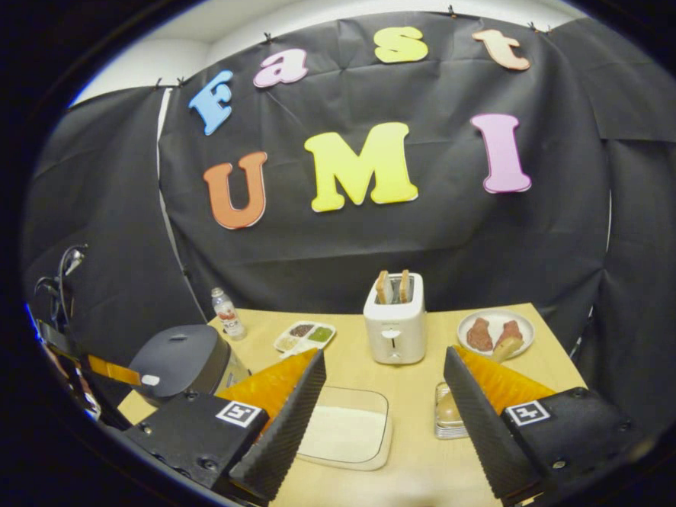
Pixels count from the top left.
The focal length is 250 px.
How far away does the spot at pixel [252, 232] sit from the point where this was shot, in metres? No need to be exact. Approximately 0.92 m.
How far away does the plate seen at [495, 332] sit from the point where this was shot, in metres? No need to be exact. Approximately 0.50 m.
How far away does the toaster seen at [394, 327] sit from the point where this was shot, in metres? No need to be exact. Approximately 0.47 m.
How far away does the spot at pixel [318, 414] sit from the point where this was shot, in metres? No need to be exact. Approximately 0.38 m.
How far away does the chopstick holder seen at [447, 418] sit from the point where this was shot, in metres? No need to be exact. Approximately 0.27 m.
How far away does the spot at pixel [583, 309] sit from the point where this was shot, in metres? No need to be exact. Approximately 0.60 m.
